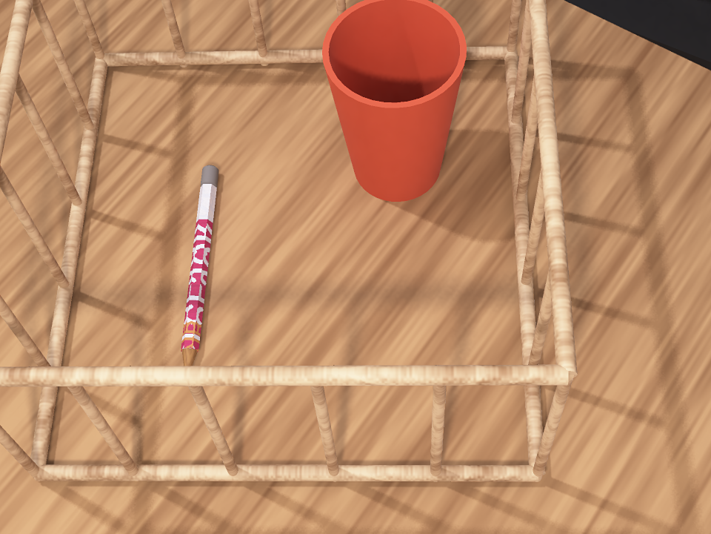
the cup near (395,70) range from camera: 22.4 inches
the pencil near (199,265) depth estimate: 22.2 inches
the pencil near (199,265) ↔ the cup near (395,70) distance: 5.5 inches
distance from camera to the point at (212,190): 23.1 inches
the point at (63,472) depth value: 20.3 inches
